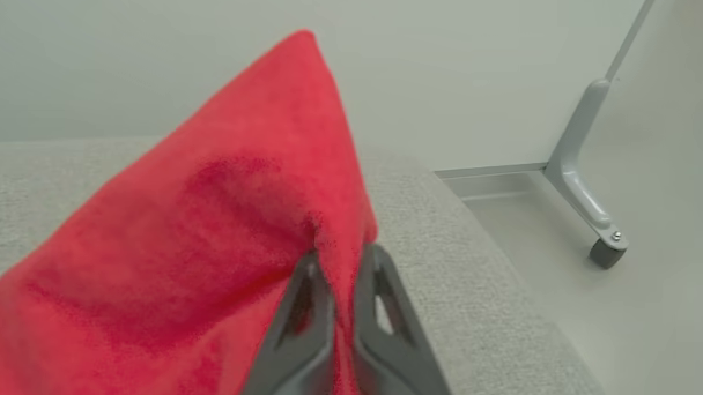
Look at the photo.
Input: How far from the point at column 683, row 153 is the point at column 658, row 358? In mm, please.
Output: That's roughly 707 mm.
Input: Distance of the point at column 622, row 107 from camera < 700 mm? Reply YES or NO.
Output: NO.
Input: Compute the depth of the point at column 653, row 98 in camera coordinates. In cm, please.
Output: Approximately 161.2 cm.
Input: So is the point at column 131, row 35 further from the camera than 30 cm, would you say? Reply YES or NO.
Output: YES.
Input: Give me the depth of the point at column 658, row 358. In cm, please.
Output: Roughly 90.8 cm.
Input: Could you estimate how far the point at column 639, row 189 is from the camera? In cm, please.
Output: Estimated at 126.0 cm.
